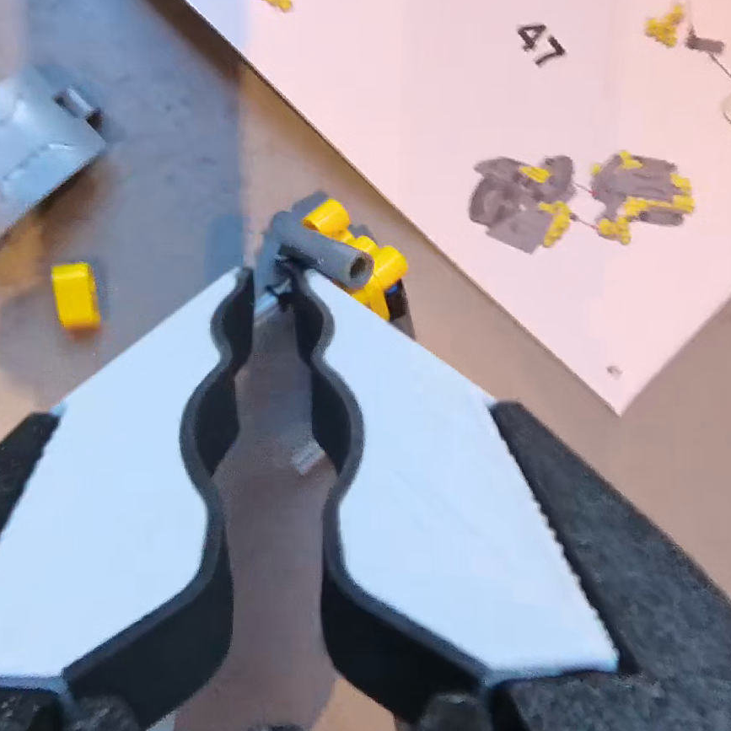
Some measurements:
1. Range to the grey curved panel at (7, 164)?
135 mm
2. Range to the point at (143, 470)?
83 mm
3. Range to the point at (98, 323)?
158 mm
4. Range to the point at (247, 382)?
170 mm
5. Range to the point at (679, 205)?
182 mm
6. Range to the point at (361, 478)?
86 mm
